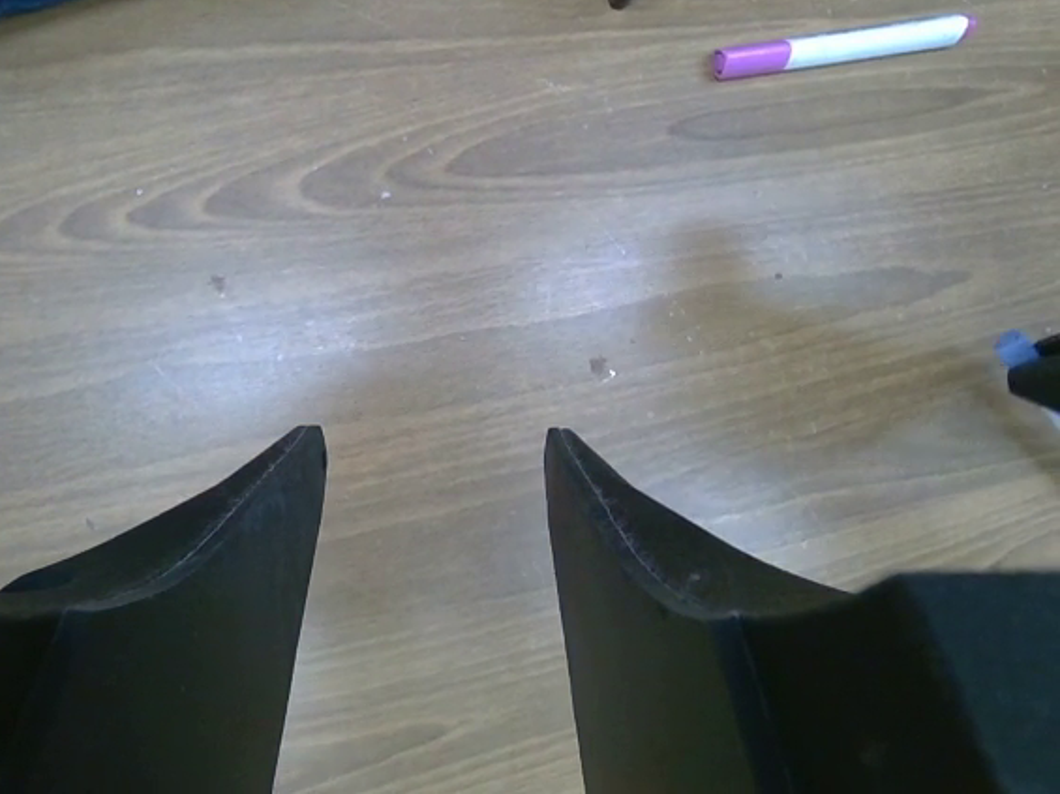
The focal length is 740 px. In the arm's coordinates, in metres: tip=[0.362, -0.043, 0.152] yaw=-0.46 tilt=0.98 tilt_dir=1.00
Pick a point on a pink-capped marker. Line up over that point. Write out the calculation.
Pink-capped marker: at (839, 45)
Where the gripper would land: (391, 433)
Offset right in the picture ≈ 0.188 m
Offset up in the picture ≈ 0.163 m
Picture right, in the arm's axes = (cos(yaw), sin(yaw)) = (cos(-0.46), sin(-0.46)) = (0.896, -0.444)
Picture up, in the arm's axes = (-sin(yaw), cos(yaw)) = (0.444, 0.896)
Move = offset right × picture right + offset up × picture up = 0.188 × (0.896, -0.444) + 0.163 × (0.444, 0.896) = (0.241, 0.063) m
Target = tip + move = (0.362, -0.043) + (0.241, 0.063) = (0.603, 0.020) m
Length of the move = √(0.241² + 0.063²) = 0.249 m
Already lined up (within 0.02 m)? 0.249 ≥ 0.02, so no
